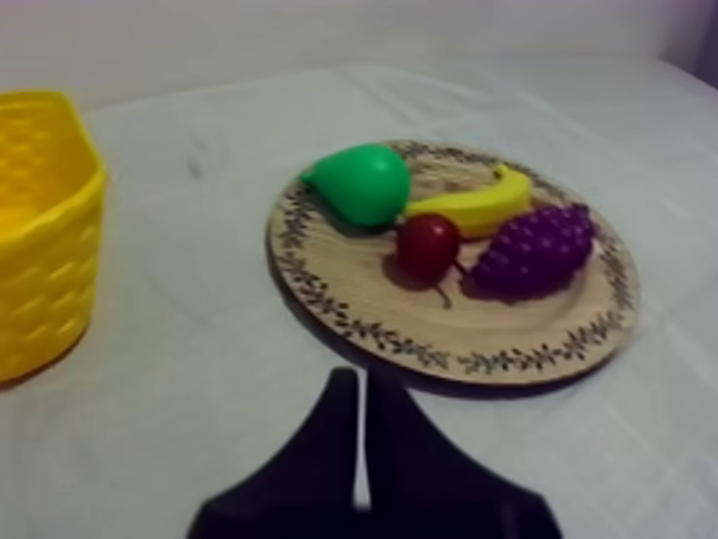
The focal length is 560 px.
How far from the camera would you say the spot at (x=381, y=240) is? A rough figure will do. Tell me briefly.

The spot at (x=381, y=240) sits about 47 centimeters away.

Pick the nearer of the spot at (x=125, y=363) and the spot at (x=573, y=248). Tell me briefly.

It looks like the spot at (x=125, y=363) is nearer.

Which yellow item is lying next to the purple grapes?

The banana

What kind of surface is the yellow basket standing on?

A whitish tabletop

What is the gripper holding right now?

Nothing

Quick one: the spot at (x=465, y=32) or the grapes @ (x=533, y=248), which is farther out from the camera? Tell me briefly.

The spot at (x=465, y=32) is the farther one.

